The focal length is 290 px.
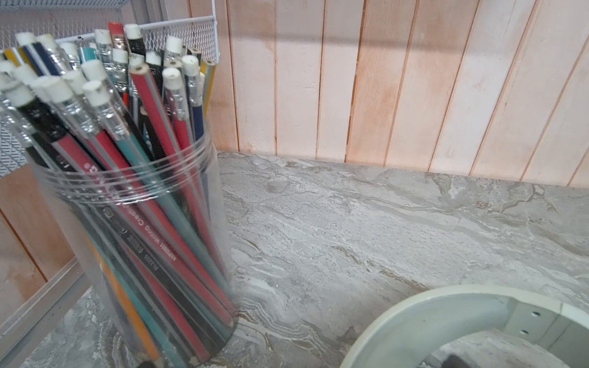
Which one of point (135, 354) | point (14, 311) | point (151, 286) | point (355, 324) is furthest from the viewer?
point (14, 311)

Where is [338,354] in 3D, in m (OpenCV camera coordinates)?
(0.033, 0.120, 0.207)

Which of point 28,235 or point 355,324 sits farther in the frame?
point 28,235

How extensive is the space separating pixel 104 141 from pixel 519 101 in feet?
1.635

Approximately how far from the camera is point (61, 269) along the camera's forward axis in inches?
12.64

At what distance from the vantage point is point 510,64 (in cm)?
39.6

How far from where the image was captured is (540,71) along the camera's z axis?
393 mm

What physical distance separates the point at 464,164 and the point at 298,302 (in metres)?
0.367

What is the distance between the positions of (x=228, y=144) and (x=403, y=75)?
0.297 metres

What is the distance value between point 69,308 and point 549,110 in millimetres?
605

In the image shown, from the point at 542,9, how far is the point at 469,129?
148 mm

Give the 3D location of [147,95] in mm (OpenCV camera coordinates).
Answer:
(-58, -32, 118)

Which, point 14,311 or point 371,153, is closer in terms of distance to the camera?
point 14,311

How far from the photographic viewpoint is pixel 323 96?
17.85 inches

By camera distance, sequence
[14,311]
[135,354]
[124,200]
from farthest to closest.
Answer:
[14,311]
[135,354]
[124,200]

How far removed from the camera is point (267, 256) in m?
0.287

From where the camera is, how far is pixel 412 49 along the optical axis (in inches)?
16.04

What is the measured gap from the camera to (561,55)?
0.382 m

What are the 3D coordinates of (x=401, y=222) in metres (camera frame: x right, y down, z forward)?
(0.125, 0.043, 0.333)

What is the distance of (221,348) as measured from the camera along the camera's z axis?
0.682 ft

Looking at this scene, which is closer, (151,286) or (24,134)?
(24,134)

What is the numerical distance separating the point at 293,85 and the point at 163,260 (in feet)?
1.161

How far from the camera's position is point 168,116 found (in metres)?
0.131
